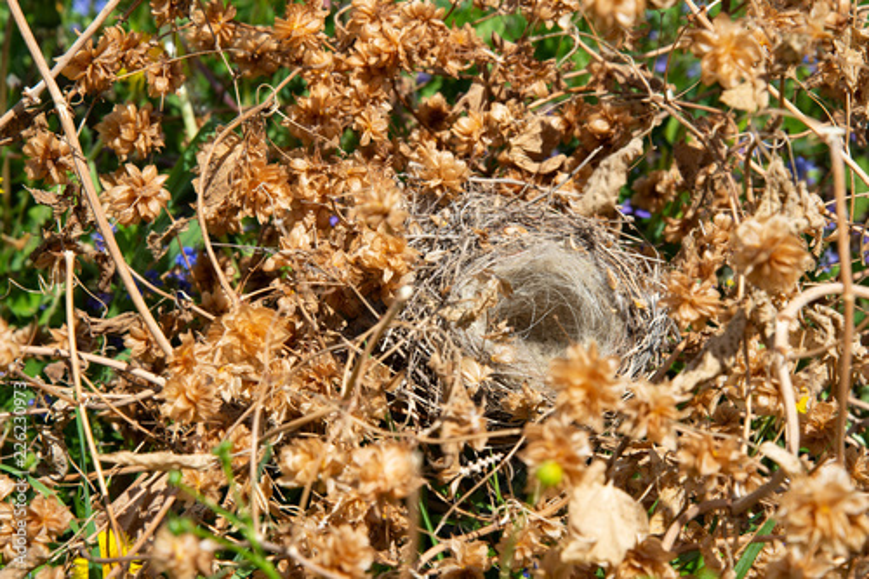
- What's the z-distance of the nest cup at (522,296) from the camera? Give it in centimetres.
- approx. 55cm
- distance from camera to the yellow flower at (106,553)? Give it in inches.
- approx. 18in
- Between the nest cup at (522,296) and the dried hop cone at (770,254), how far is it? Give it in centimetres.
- approx. 20cm
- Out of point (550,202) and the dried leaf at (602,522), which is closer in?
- the dried leaf at (602,522)
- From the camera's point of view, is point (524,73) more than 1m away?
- no
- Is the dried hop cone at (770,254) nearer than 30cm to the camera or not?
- no
